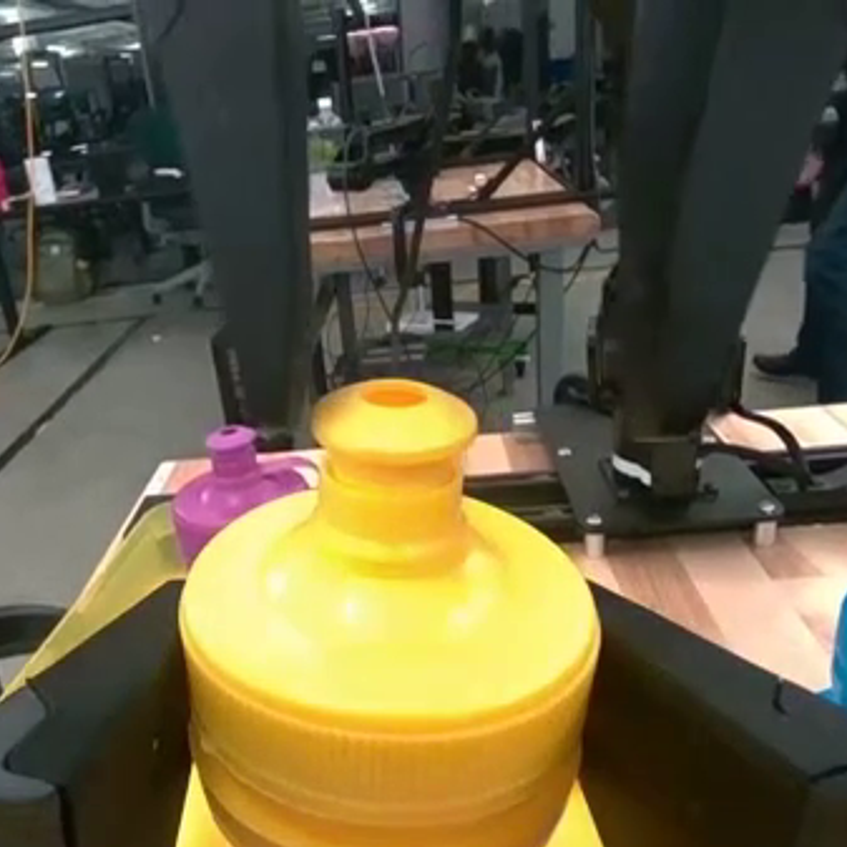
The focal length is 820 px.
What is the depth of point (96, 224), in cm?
475.5
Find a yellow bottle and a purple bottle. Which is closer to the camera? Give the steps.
Yellow bottle: at (388, 617), depth ≈ 7.7 cm
Purple bottle: at (247, 481), depth ≈ 26.8 cm
Depths: 7.7 < 26.8
Closer to the camera: yellow bottle
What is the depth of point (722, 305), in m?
0.073
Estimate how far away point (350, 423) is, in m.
0.079
